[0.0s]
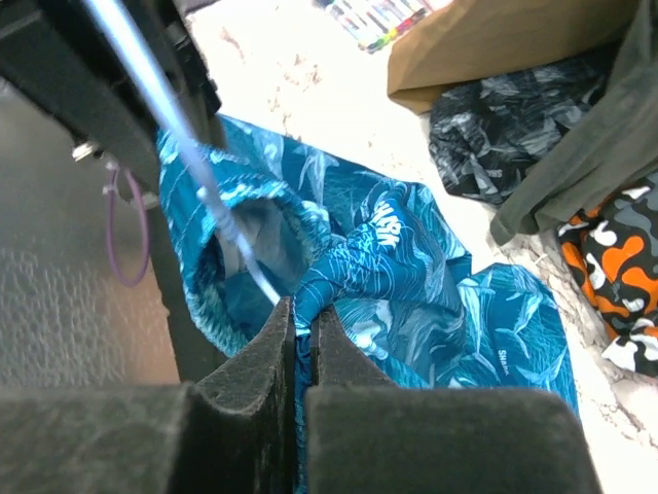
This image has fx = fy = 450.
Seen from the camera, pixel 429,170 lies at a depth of 0.54 meters.
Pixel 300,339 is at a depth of 0.10 meters.
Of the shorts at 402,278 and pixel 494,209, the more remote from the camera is pixel 494,209.
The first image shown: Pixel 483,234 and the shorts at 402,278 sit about 0.37 meters from each other.
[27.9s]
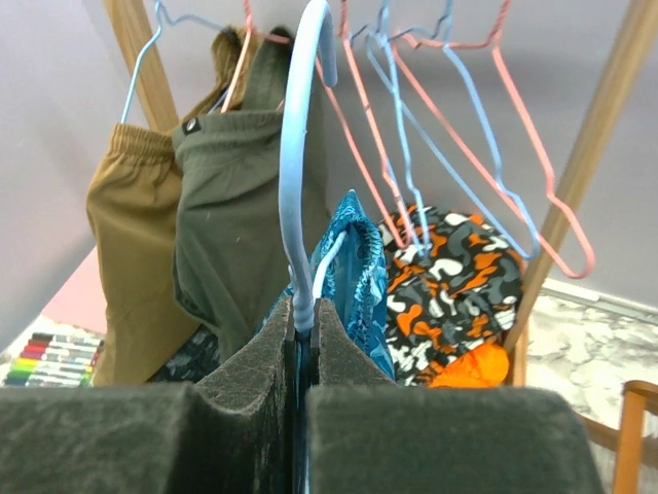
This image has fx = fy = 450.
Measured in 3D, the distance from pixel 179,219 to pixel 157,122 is 0.26 meters.
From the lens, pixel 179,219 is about 0.39 meters away.
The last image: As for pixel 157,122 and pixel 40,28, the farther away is pixel 40,28.
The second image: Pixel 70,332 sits 0.79 meters from the camera.
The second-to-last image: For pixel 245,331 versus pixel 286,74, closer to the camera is pixel 245,331.
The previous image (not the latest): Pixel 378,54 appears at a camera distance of 0.60 meters.
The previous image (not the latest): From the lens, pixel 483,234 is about 0.51 meters away.
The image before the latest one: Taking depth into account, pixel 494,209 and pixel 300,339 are 0.46 meters apart.
